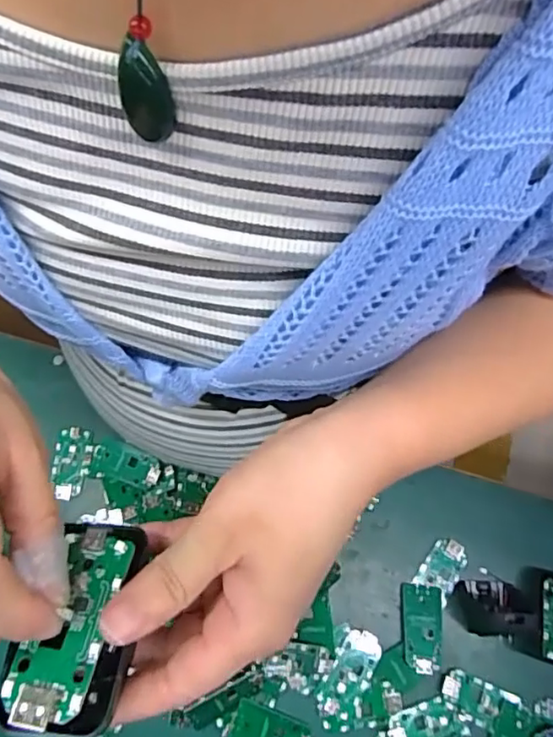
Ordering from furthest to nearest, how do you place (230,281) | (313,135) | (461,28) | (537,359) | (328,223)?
(537,359) > (230,281) > (328,223) > (313,135) > (461,28)

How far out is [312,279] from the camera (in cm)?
19.0

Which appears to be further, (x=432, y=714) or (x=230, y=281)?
(x=432, y=714)

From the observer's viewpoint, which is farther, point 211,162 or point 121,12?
point 211,162

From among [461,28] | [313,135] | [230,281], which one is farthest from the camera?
[230,281]

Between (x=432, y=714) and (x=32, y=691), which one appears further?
(x=432, y=714)

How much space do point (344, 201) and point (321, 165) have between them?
0.014m

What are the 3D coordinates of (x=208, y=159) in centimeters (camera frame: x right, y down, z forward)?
(-2.1, -6.7, 17.5)

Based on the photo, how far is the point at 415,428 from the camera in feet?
0.729

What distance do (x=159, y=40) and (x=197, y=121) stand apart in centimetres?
2.6

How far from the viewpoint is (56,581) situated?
204 millimetres

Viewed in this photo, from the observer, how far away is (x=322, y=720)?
0.472 meters

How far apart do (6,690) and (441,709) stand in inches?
15.13

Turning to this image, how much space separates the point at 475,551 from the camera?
1.665 feet

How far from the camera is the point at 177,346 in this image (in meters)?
0.246

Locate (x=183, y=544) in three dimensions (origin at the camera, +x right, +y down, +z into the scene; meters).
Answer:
(-0.033, 0.061, 0.207)

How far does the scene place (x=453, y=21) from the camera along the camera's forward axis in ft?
0.439

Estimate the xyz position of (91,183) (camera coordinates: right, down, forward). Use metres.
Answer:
(-0.065, -0.066, 0.194)

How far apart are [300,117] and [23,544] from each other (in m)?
0.170

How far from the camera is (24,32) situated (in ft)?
0.508

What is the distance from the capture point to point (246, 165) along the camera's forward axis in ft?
0.570

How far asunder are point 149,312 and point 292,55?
0.122 meters

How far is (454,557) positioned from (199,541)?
36.8 cm
